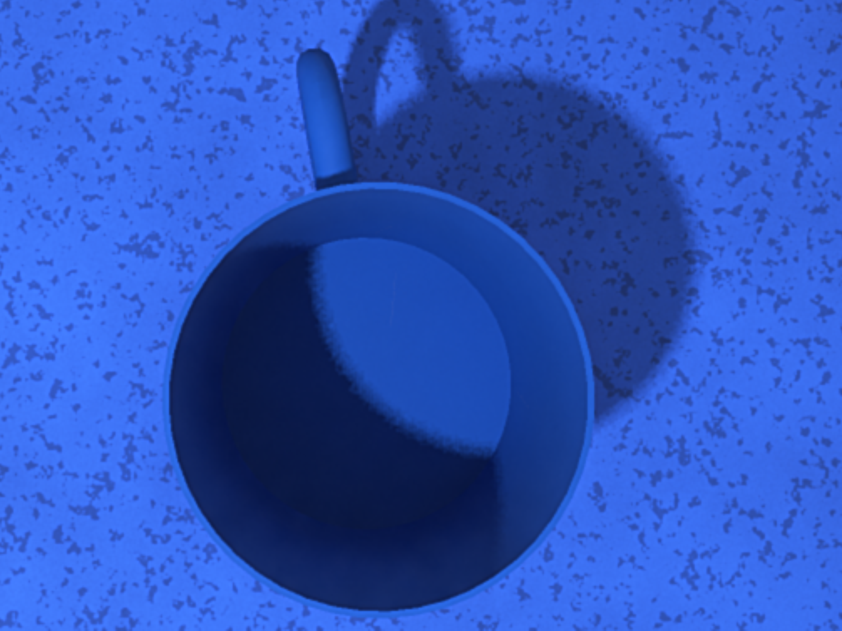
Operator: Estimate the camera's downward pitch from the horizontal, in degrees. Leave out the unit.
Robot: 85
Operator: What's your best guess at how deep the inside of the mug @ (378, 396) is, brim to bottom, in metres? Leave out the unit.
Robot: 0.085
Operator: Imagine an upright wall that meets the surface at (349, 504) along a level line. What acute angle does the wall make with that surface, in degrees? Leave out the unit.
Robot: 90
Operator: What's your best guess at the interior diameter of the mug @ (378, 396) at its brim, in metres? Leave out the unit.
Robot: 0.094
